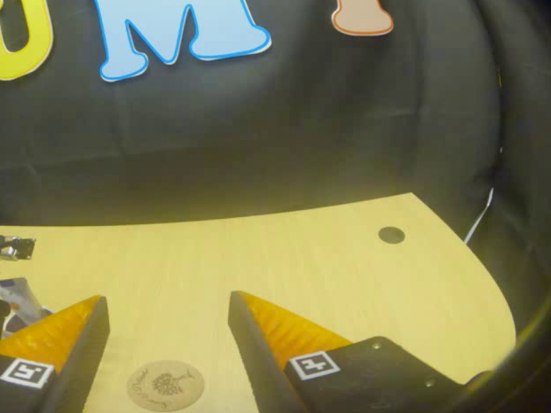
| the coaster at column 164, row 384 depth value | 0.269 meters |
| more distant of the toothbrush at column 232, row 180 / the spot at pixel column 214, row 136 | not in view |
